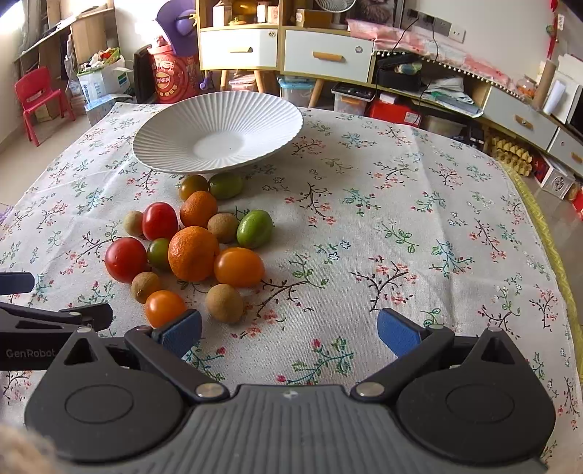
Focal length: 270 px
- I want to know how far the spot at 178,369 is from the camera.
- Approximately 62 millimetres
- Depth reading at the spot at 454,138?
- Approximately 1038 millimetres
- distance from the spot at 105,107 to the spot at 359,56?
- Approximately 1295 millimetres
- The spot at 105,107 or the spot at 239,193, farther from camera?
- The spot at 105,107
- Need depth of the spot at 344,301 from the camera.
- Approximately 200 millimetres
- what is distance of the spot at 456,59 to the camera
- Approximately 757 millimetres
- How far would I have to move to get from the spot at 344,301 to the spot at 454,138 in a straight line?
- Approximately 1251 millimetres
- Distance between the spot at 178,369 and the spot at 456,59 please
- Approximately 1291 millimetres
